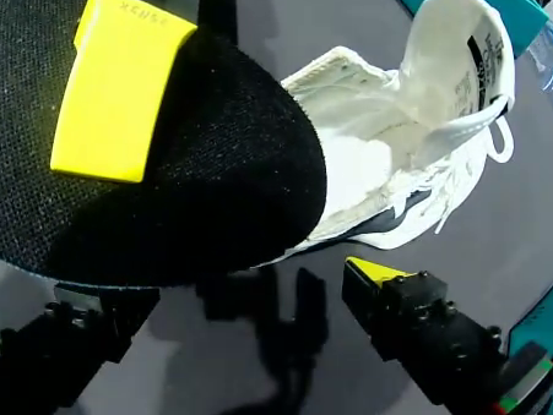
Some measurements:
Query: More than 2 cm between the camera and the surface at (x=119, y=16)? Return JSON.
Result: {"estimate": true}
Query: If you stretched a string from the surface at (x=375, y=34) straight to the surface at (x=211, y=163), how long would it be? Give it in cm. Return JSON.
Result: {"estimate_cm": 32.1}
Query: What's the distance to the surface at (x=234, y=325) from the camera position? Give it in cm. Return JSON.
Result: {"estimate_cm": 18.3}
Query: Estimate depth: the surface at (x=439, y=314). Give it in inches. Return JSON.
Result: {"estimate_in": 2.5}
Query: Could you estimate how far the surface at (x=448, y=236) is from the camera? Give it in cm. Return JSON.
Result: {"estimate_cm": 20.6}
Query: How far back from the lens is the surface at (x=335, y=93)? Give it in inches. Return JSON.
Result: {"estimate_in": 4.9}
